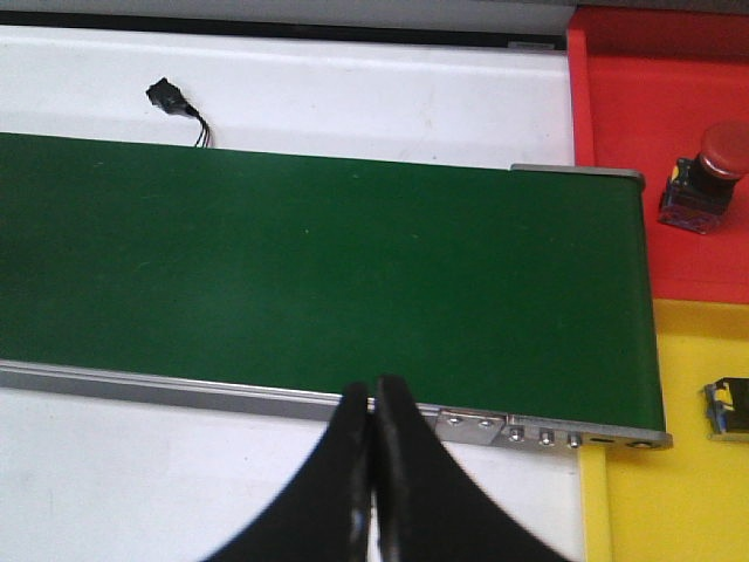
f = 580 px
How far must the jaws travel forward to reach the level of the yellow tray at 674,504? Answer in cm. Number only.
16.2
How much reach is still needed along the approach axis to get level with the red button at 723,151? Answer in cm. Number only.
24.7
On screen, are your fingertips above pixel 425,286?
no
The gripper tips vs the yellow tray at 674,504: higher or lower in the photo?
higher
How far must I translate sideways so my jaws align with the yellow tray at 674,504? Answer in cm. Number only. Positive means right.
16.6
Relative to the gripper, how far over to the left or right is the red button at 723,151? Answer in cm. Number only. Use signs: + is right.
20.2
